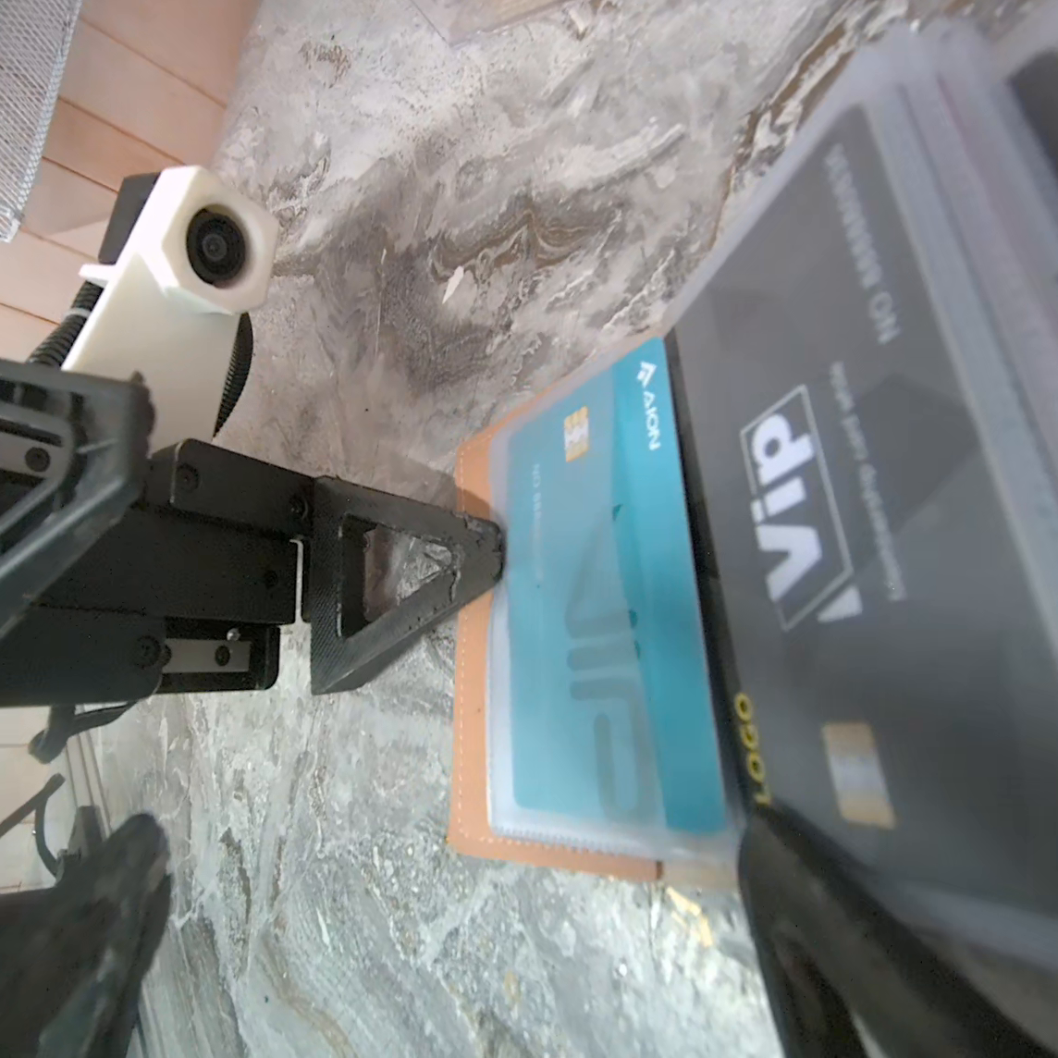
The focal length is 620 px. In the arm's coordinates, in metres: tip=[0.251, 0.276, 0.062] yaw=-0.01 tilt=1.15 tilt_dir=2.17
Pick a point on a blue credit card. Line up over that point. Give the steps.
Blue credit card: pixel (614, 713)
Spot straight below the gripper: (600, 828)
Gap right in the image ≈ 0.006 m
Gap up in the image ≈ 0.019 m
Image right, in the arm's axes = (cos(yaw), sin(yaw)) = (cos(-0.01), sin(-0.01)) = (1.000, -0.010)
Image up, in the arm's axes = (-sin(yaw), cos(yaw)) = (0.010, 1.000)
Move = gap right × image right + gap up × image up = 0.006 × (1.000, -0.010) + 0.019 × (0.010, 1.000) = (0.006, 0.019) m
New position = tip + move = (0.251, 0.276) + (0.006, 0.019) = (0.257, 0.295) m
Length of the move = √(0.006² + 0.019²) = 0.01992 m
Lined up before the move (within 0.02 m)? 0.01992 < 0.02, so yes
